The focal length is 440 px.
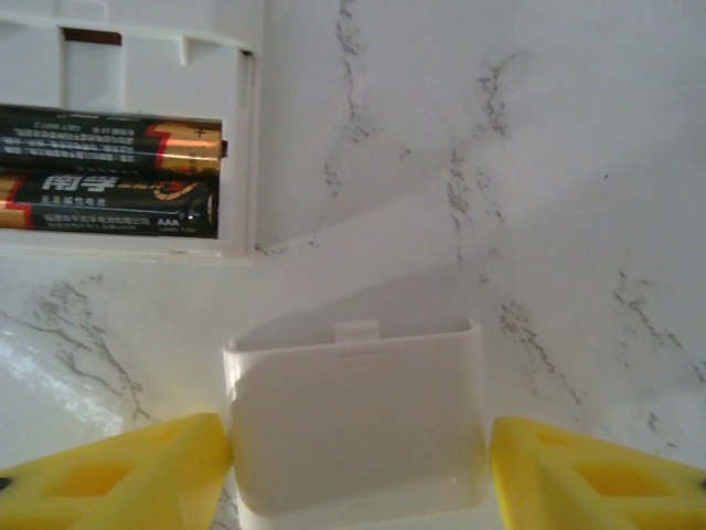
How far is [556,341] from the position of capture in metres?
0.100

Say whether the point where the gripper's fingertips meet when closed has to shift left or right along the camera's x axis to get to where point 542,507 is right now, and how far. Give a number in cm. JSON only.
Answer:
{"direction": "right", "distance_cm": 2.9}

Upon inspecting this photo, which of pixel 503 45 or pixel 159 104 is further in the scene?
pixel 503 45

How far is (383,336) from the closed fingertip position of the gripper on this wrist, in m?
0.022

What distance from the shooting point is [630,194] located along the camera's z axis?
10.0 centimetres

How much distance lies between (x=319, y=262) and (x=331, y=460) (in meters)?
0.041

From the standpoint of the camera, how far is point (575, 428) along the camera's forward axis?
0.102 metres

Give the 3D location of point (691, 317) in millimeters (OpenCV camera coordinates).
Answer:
(82, 12, 104)

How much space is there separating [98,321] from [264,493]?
4.9cm

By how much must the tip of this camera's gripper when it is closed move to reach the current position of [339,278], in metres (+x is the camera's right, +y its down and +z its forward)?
(-0.004, -0.034, 0.001)

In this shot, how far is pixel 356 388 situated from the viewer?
0.286 feet

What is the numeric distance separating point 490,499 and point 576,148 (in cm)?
8.3

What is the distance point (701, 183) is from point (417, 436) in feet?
0.293

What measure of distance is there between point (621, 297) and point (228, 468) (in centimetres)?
9.8

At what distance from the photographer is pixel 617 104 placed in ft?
0.324

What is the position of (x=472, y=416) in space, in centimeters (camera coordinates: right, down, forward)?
(2.5, 3.1, 9.0)

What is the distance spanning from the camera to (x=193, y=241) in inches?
3.00

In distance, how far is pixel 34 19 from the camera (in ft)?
0.226

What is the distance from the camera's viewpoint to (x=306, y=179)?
0.092m

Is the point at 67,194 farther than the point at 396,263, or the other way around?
the point at 396,263

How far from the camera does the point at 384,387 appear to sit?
87mm

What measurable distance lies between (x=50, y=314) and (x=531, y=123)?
0.110 meters

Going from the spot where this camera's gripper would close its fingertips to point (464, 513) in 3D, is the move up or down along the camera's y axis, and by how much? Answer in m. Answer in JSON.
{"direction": "down", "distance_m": 0.021}

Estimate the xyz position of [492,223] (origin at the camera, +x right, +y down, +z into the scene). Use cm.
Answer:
(3.1, -1.0, 9.7)

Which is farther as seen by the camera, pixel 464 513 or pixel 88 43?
pixel 464 513
